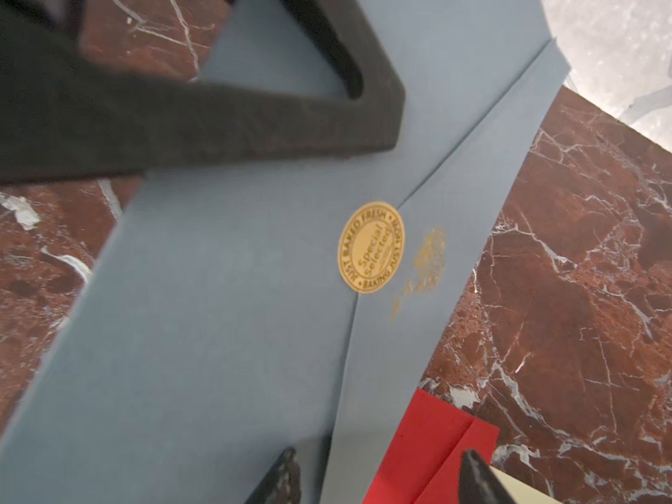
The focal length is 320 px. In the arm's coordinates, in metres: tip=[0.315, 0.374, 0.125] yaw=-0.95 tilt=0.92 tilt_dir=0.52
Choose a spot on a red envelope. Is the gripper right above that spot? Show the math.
Red envelope: pixel (424, 462)
Going straight down, the gripper lands at: (355, 455)
Gap right in the image: about 0.044 m
Gap up in the image: about -0.004 m
Image right, in the arm's axes = (cos(yaw), sin(yaw)) = (cos(-0.95), sin(-0.95)) = (0.582, -0.813)
Image up, in the arm's axes = (-sin(yaw), cos(yaw)) = (0.813, 0.582)
Move = gap right * image right + gap up * image up = 0.044 * (0.582, -0.813) + (-0.004) * (0.813, 0.582) = (0.022, -0.038) m
Goal = tip + move = (0.315, 0.374) + (0.022, -0.038) = (0.337, 0.336) m
Length of the move = sqrt(0.022^2 + (-0.038)^2) = 0.044 m
Lined up (within 0.02 m)? 0.044 >= 0.02, so no
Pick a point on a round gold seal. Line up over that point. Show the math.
Round gold seal: pixel (372, 248)
Going straight down, the gripper lands at: (355, 455)
Gap right in the image: about -0.007 m (measured parallel to the ground, though from here the point appears right of the landing spot)
Gap up in the image: about 0.053 m
Image right, in the arm's axes = (cos(yaw), sin(yaw)) = (cos(-0.95), sin(-0.95)) = (0.582, -0.813)
Image up, in the arm's axes = (-sin(yaw), cos(yaw)) = (0.813, 0.582)
Move = gap right * image right + gap up * image up = -0.007 * (0.582, -0.813) + 0.053 * (0.813, 0.582) = (0.039, 0.037) m
Goal = tip + move = (0.315, 0.374) + (0.039, 0.037) = (0.354, 0.411) m
Length of the move = sqrt(0.039^2 + 0.037^2) = 0.054 m
Lined up before moving (within 0.02 m)? 0.054 >= 0.02, so no
